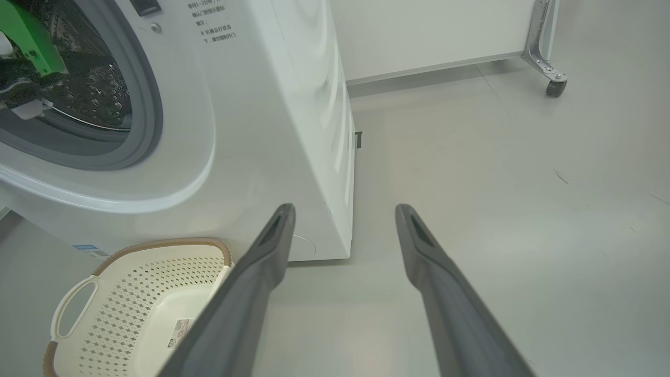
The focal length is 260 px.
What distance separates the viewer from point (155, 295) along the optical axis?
0.53 meters

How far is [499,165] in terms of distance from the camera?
0.60 m

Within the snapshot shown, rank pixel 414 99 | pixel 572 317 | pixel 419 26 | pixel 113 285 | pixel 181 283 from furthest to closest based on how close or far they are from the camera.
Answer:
1. pixel 414 99
2. pixel 419 26
3. pixel 181 283
4. pixel 113 285
5. pixel 572 317

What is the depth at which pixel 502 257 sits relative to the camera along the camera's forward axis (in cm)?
45.7

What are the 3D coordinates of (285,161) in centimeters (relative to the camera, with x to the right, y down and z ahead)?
(-5.7, -3.1, 30.6)

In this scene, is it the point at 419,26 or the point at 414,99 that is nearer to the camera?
the point at 419,26

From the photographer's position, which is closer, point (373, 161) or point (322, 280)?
point (322, 280)

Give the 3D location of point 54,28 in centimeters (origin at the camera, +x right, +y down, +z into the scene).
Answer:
(-49.6, -28.4, 41.8)

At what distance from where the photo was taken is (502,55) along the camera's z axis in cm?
83.0

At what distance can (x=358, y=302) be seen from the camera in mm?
455

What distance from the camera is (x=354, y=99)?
37.16 inches

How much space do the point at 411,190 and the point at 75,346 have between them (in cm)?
69.6

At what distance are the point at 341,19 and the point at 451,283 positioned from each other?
0.87 meters

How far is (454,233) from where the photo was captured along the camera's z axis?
1.674 feet

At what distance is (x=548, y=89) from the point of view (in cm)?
72.9

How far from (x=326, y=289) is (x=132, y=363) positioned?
1.278 feet

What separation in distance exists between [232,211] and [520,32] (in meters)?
0.99
